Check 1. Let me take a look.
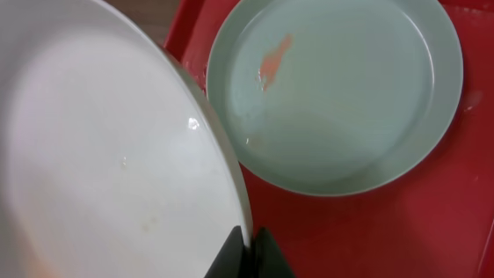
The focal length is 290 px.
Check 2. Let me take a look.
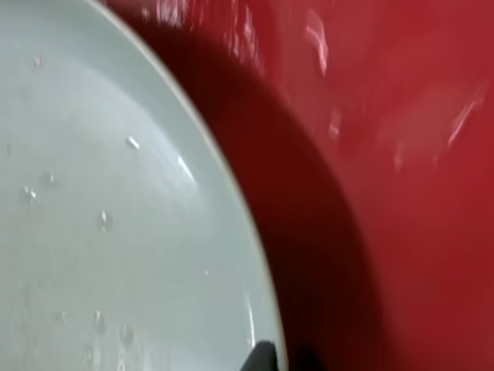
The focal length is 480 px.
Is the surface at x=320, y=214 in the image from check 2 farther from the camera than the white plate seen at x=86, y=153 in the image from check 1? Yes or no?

No.

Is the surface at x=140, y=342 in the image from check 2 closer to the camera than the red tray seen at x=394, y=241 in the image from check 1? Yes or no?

Yes.

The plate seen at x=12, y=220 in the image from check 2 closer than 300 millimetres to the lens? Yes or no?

Yes.

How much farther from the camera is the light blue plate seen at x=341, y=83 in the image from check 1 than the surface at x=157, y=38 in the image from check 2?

114 millimetres.

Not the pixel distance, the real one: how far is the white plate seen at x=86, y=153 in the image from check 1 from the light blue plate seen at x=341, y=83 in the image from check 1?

183 millimetres.

